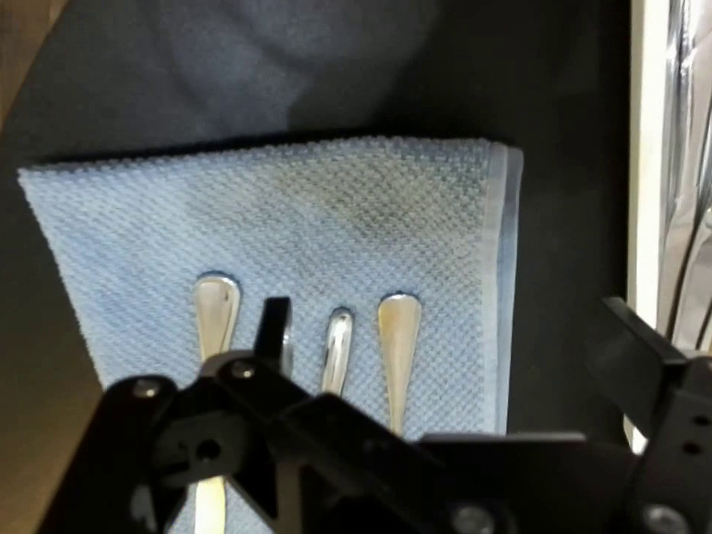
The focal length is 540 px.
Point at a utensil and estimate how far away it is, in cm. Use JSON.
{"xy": [399, 308], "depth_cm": 26.1}
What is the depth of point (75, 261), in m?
0.257
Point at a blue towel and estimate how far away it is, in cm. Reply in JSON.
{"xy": [340, 223], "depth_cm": 24.2}
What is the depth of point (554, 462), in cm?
9.0
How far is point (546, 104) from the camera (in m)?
0.230
